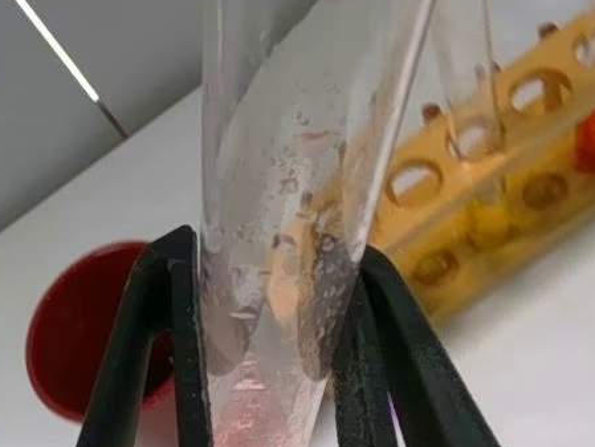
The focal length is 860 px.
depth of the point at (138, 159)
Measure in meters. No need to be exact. 0.51 meters
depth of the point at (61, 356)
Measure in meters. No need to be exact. 0.36 meters
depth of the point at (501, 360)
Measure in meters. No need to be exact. 0.39 meters
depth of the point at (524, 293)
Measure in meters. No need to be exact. 0.40 meters
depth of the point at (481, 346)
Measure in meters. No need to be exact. 0.39 meters
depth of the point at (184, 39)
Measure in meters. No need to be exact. 0.50 meters
